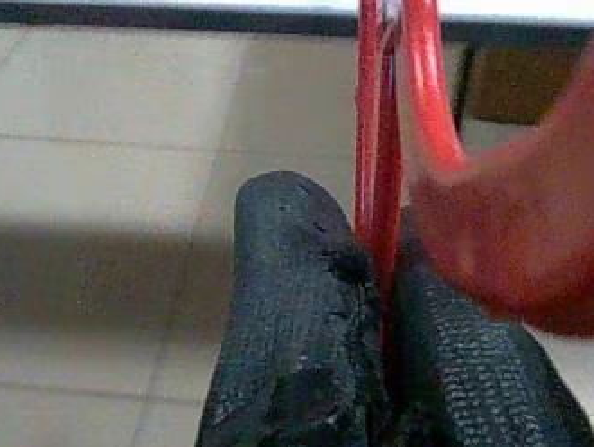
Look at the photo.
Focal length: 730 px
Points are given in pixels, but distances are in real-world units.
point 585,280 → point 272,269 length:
0.030 m
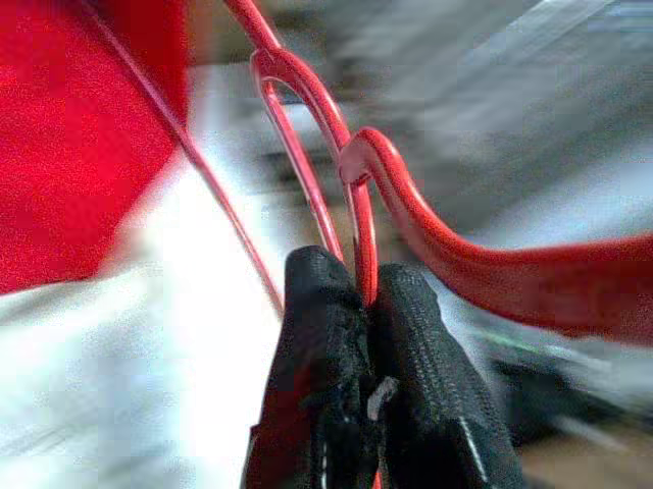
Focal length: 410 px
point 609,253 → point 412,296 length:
0.032 m
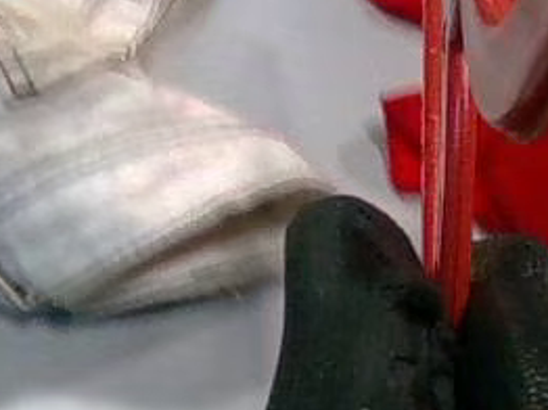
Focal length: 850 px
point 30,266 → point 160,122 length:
0.051 m
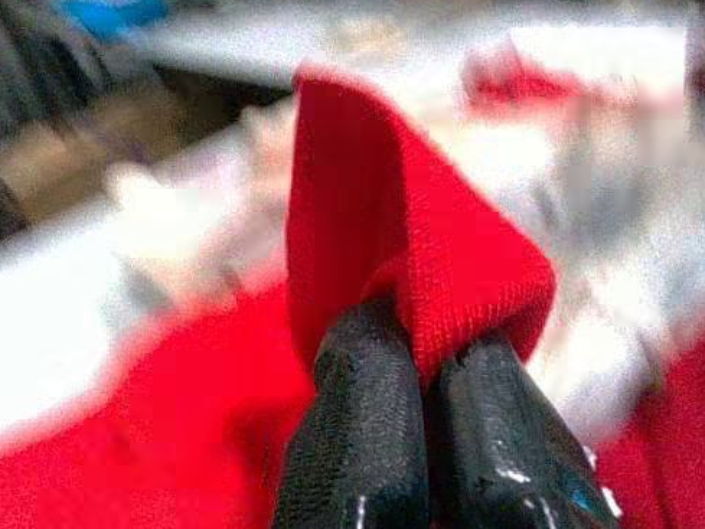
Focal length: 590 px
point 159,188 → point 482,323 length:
0.406 m
